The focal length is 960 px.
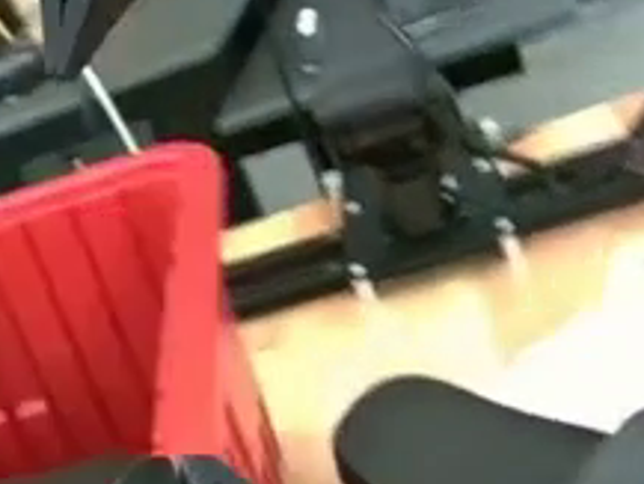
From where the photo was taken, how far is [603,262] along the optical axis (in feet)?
2.304

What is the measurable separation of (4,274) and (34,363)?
0.219ft

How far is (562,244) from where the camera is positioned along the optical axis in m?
0.739

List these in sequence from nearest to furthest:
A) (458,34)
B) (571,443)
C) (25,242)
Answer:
(571,443), (25,242), (458,34)

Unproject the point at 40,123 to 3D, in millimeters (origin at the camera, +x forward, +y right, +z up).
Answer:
(1064, -319, 136)

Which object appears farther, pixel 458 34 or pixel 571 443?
pixel 458 34

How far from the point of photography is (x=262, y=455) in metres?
0.538

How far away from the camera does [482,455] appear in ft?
1.587

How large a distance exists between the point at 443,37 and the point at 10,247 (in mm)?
554

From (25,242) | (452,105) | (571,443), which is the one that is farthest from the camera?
(452,105)

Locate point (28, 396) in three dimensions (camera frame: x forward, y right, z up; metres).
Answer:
(0.619, -0.197, -0.103)

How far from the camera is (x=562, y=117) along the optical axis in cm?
92.2

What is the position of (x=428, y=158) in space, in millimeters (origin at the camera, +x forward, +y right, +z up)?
(749, 72, 59)

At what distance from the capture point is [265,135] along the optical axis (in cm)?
104.9

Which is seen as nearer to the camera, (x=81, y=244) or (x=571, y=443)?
(x=571, y=443)

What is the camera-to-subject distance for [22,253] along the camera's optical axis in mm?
576

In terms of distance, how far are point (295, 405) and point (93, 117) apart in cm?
51.4

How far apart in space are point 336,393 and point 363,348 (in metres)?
0.049

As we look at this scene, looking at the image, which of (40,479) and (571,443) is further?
(40,479)

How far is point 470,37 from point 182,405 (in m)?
0.714

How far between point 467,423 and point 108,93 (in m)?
0.666

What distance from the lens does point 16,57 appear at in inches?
46.53

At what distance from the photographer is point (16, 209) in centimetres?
56.9
